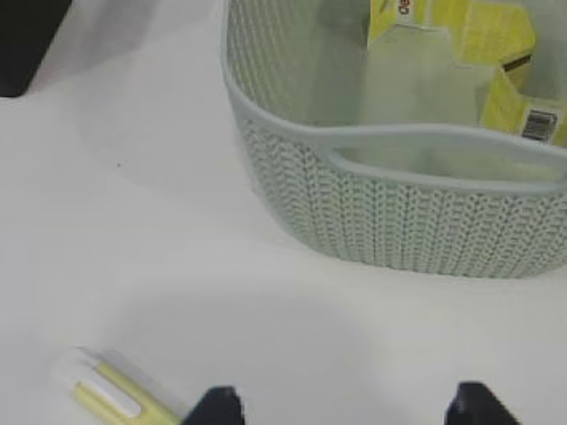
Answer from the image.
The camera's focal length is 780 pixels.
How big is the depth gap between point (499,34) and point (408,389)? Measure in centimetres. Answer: 6.2 cm
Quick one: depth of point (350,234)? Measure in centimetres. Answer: 27.9 cm
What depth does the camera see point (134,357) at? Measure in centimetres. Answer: 29.3 cm
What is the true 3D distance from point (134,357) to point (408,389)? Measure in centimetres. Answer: 10.1 cm
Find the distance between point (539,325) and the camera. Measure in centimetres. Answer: 28.8 cm
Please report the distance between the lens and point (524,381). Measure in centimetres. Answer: 27.5 cm
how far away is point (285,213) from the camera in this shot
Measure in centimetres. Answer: 28.9 cm
